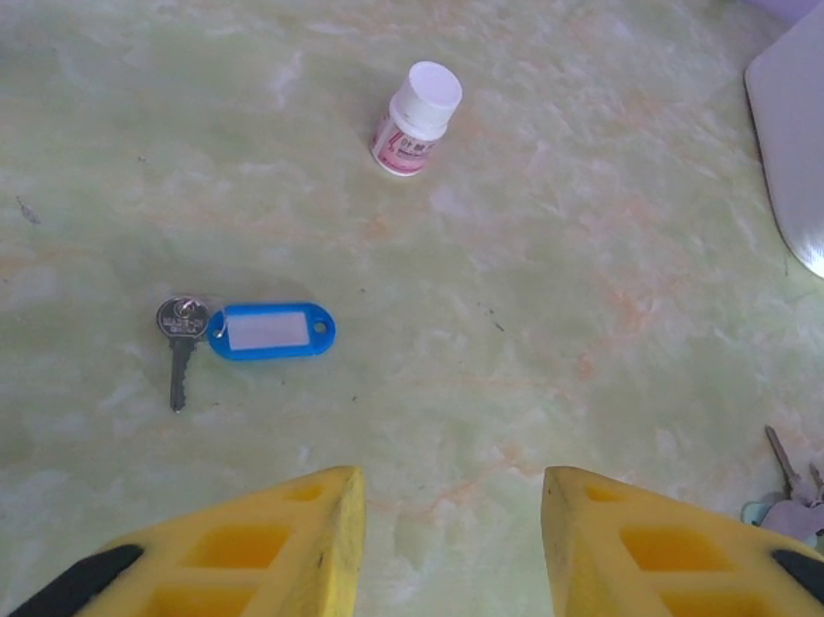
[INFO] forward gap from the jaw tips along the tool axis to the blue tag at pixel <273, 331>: 4 inches.
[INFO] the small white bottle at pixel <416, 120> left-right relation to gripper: Left.
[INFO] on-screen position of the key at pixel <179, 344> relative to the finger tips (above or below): Above.
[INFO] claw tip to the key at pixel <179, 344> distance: 6 inches.
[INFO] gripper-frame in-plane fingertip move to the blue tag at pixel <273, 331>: Left: 3 inches and down: 2 inches.
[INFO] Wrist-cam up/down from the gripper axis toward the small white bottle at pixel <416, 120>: Up.
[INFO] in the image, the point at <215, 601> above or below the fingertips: Below.
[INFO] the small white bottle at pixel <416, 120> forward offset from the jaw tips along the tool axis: 7 inches.
